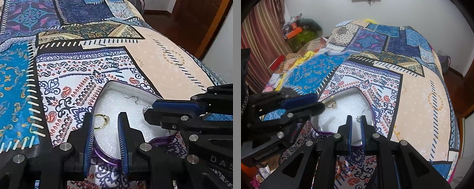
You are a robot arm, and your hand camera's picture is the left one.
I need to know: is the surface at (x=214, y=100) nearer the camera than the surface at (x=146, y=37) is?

yes

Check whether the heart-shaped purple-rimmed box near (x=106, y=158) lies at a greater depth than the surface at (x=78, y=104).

no

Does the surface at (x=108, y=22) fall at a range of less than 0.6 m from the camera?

yes

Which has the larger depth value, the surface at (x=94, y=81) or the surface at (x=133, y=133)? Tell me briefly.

The surface at (x=94, y=81), by depth.

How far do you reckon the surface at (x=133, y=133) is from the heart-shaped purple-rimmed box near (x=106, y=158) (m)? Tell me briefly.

About 0.059 m, straight-line.

